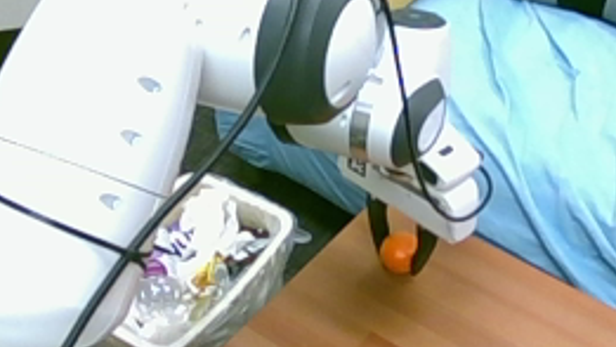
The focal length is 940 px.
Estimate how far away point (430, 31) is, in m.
0.969
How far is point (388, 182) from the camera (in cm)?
113.6
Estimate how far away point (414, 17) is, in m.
0.983
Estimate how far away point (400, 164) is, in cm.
96.4
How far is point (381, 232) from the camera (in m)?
1.217
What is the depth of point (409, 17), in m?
0.985
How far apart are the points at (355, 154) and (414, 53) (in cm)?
12.0
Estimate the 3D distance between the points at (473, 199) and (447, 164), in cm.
5.8
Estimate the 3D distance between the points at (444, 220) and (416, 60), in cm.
20.8
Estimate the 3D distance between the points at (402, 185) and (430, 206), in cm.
4.7
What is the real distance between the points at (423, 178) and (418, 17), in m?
0.178
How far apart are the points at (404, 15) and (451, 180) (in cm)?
18.7
